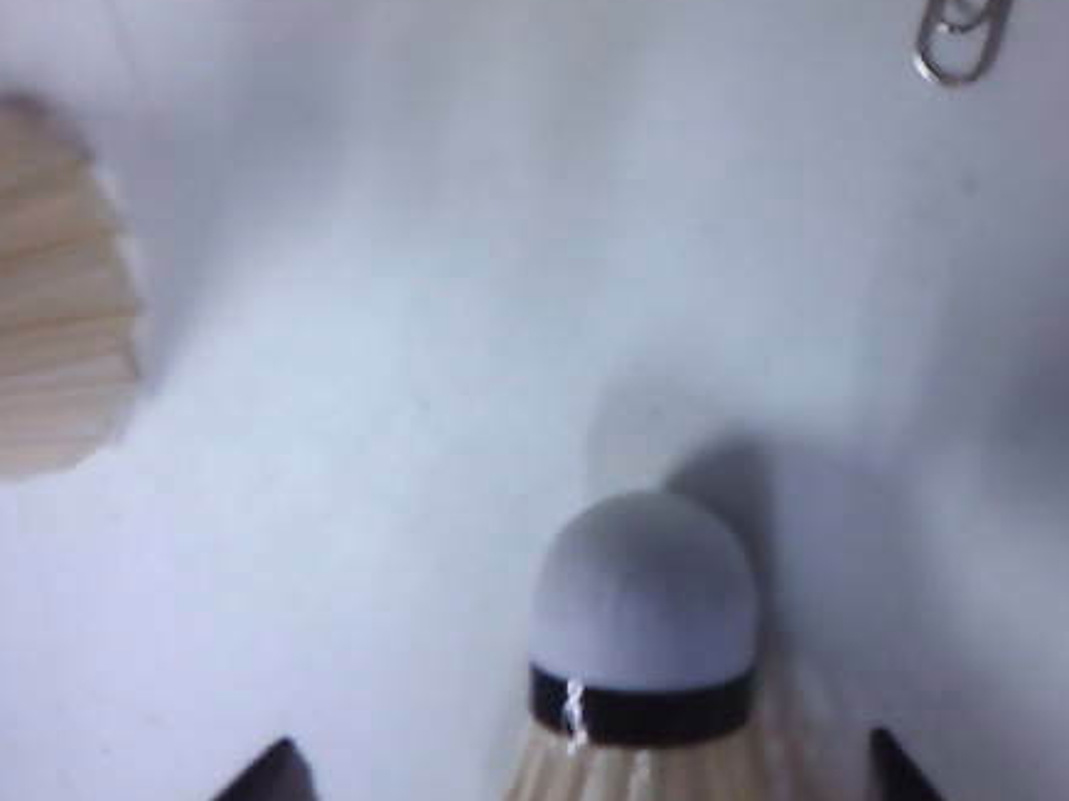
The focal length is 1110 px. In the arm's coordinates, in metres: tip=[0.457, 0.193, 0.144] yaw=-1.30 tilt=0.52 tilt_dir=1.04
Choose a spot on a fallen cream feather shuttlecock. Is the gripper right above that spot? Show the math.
Fallen cream feather shuttlecock: pixel (640, 713)
Where the gripper would land: (743, 586)
Offset right in the image ~ -0.008 m
Offset up in the image ~ -0.011 m
Image right, in the arm's axes = (cos(yaw), sin(yaw)) = (cos(-1.30), sin(-1.30)) = (0.267, -0.964)
Image up, in the arm's axes = (-sin(yaw), cos(yaw)) = (0.964, 0.267)
Move = offset right * image right + offset up * image up = -0.008 * (0.267, -0.964) + (-0.011) * (0.964, 0.267) = (-0.013, 0.005) m
Goal = tip + move = (0.457, 0.193) + (-0.013, 0.005) = (0.444, 0.198) m
Length of the move = sqrt((-0.013)**2 + 0.005**2) = 0.014 m
Lined up (within 0.02 m)? 0.014 < 0.02, so yes
